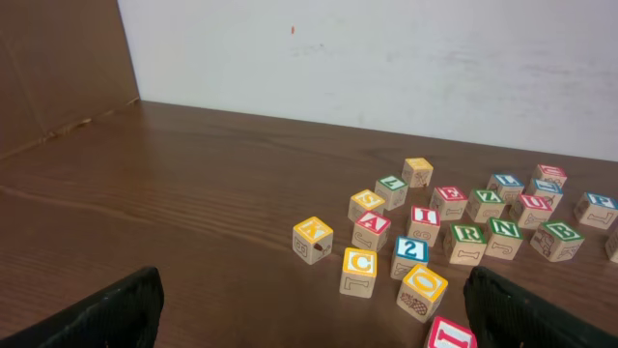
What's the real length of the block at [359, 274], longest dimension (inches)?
About 1.6 in, I think.
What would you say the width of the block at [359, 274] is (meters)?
Close to 0.028 m.
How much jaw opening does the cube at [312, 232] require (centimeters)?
About 4.2 cm, judging by the image.
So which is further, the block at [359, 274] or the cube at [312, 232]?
the cube
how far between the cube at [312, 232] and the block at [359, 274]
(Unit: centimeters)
They're about 6.4 cm apart.
